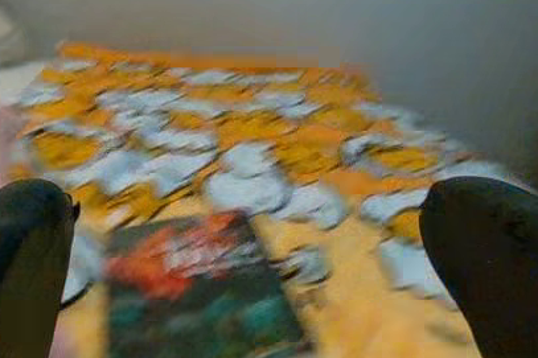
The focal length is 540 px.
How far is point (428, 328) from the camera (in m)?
0.333
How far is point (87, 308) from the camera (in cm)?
40.6
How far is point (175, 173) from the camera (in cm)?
70.8
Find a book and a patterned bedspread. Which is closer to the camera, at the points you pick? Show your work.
Book: at (202, 320), depth ≈ 38.4 cm
Patterned bedspread: at (147, 135), depth ≈ 83.7 cm
Compare the depths: 38.4 < 83.7
Closer: book
